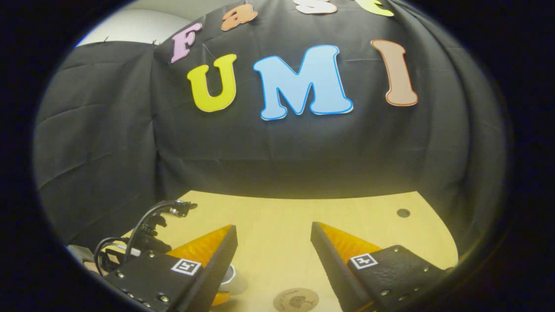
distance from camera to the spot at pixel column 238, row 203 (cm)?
The camera is separated from the spot at pixel column 238, row 203 by 61.5 centimeters.
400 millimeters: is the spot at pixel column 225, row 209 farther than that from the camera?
yes
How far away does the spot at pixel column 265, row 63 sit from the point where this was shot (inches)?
Looking through the camera, the spot at pixel column 265, row 63 is about 21.6 inches away.
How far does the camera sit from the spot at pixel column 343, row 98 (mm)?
The estimated depth of the spot at pixel column 343, row 98 from the camera is 476 millimeters.
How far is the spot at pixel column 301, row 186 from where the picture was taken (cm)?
From the viewpoint of this photo, the spot at pixel column 301, row 186 is 64.5 centimeters away.
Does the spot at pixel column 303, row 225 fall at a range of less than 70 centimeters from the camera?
yes
